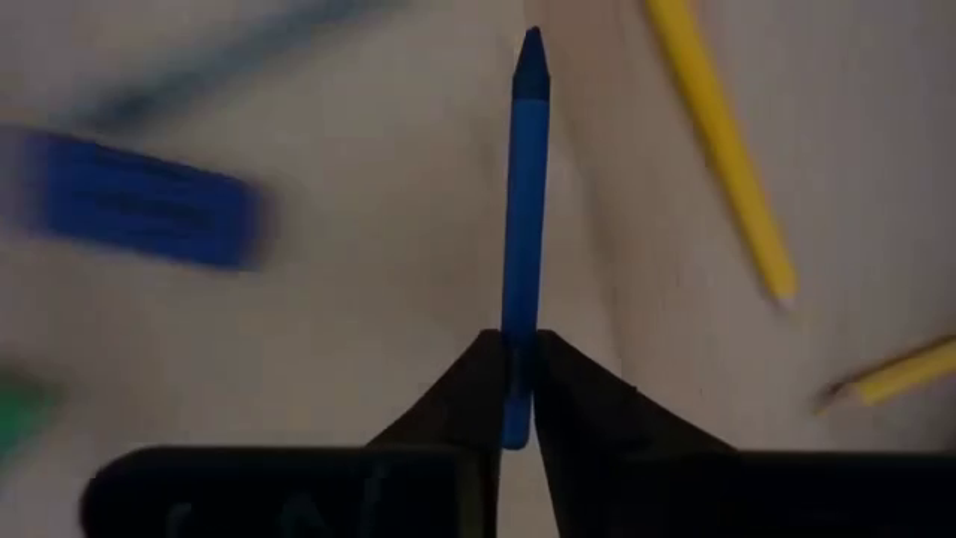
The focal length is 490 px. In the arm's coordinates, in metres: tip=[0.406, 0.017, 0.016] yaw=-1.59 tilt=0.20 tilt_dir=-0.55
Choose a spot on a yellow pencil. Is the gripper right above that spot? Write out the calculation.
Yellow pencil: pixel (765, 244)
Where the gripper would land: (511, 332)
Error right in the image ≈ 0.071 m
Error up in the image ≈ 0.023 m
Image right, in the arm's axes = (cos(yaw), sin(yaw)) = (cos(-1.59), sin(-1.59)) = (-0.019, -1.000)
Image up, in the arm's axes = (-sin(yaw), cos(yaw)) = (1.000, -0.019)
Move = error right · image right + error up · image up = 0.071 · (-0.019, -1.000) + 0.023 · (1.000, -0.019) = (0.022, -0.071) m
New position = tip + move = (0.406, 0.017) + (0.022, -0.071) = (0.428, -0.054) m
Distance to move = √(0.022² + (-0.071)²) = 0.074 m
Lined up (within 0.02 m)? 0.074 ≥ 0.02, so no
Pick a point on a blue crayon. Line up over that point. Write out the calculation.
Blue crayon: pixel (516, 326)
Where the gripper would land: (511, 332)
Error right in the image ≈ -0.004 m
Error up in the image ≈ 0.011 m
Image right, in the arm's axes = (cos(yaw), sin(yaw)) = (cos(-1.59), sin(-1.59)) = (-0.019, -1.000)
Image up, in the arm's axes = (-sin(yaw), cos(yaw)) = (1.000, -0.019)
Move = error right · image right + error up · image up = -0.004 · (-0.019, -1.000) + 0.011 · (1.000, -0.019) = (0.011, 0.004) m
New position = tip + move = (0.406, 0.017) + (0.011, 0.004) = (0.417, 0.021) m
Distance to move = √(0.011² + 0.004²) = 0.012 m
Lined up before moving (within 0.02 m)? 0.012 < 0.02, so yes
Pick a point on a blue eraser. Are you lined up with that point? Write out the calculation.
Blue eraser: pixel (124, 201)
Where the gripper would land: (511, 332)
Error right in the image ≈ -0.085 m
Error up in the image ≈ 0.035 m
Image right, in the arm's axes = (cos(yaw), sin(yaw)) = (cos(-1.59), sin(-1.59)) = (-0.019, -1.000)
Image up, in the arm's axes = (-sin(yaw), cos(yaw)) = (1.000, -0.019)
Move = error right · image right + error up · image up = -0.085 · (-0.019, -1.000) + 0.035 · (1.000, -0.019) = (0.037, 0.084) m
New position = tip + move = (0.406, 0.017) + (0.037, 0.084) = (0.443, 0.101) m
Distance to move = √(0.037² + 0.084²) = 0.092 m
Lined up (within 0.02 m)? 0.092 ≥ 0.02, so no
